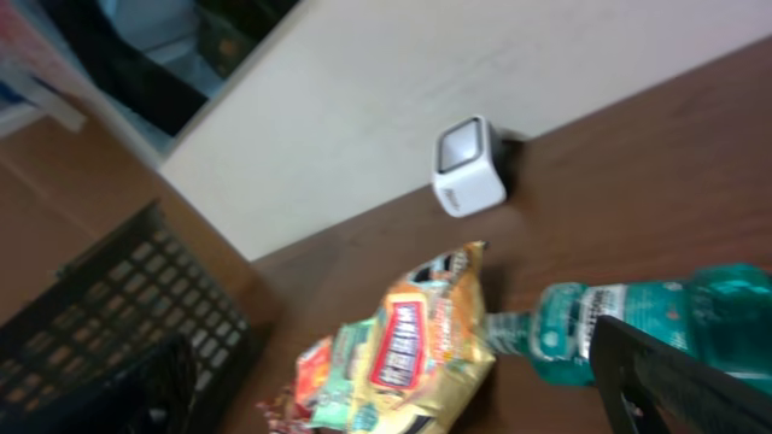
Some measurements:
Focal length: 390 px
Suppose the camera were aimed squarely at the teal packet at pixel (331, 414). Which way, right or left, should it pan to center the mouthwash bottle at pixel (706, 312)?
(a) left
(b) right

b

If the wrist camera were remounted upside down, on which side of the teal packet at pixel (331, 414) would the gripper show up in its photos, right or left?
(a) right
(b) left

b

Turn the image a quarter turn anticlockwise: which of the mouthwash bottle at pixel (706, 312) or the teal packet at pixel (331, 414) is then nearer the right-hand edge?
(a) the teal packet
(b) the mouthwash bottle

a

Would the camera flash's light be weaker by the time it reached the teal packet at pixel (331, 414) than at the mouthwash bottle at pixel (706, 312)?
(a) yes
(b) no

a

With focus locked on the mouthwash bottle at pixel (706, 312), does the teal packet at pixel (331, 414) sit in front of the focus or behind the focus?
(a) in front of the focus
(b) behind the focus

b

